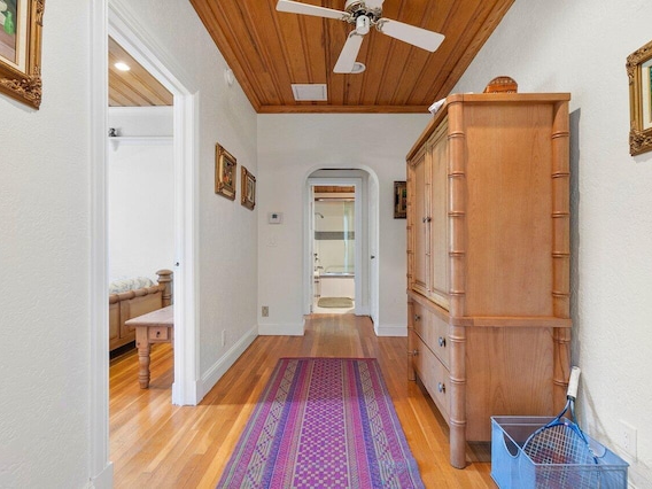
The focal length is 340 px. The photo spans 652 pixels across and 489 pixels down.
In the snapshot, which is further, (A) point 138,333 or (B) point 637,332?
(A) point 138,333

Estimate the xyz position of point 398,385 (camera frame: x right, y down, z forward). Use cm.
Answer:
(53, 102, 246)

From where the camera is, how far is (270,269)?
3857 millimetres

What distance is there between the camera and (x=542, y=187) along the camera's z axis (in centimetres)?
153

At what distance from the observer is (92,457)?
125cm

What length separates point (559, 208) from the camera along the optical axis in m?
1.50

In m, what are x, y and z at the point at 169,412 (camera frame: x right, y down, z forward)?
(-0.95, 1.02, 2.03)

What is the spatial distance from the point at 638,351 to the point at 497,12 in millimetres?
2099

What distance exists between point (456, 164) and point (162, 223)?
364 cm

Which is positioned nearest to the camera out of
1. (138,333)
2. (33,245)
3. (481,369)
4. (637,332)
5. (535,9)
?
(33,245)

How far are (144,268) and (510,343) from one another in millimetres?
3985

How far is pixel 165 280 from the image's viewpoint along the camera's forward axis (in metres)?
3.74

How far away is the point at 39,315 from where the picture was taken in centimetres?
102

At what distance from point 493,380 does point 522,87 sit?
1672 millimetres

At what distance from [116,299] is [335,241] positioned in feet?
17.8

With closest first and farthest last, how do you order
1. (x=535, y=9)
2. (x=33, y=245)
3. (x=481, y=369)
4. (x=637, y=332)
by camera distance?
(x=33, y=245) < (x=637, y=332) < (x=481, y=369) < (x=535, y=9)

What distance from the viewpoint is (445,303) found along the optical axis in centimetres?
172

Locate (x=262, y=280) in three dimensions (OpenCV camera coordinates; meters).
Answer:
(-0.73, 0.41, 3.84)

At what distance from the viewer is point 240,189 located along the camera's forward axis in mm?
3111

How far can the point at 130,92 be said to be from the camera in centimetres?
352

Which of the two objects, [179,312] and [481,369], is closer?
[481,369]

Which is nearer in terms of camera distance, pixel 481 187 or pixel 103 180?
pixel 103 180

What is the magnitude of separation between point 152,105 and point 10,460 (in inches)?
155
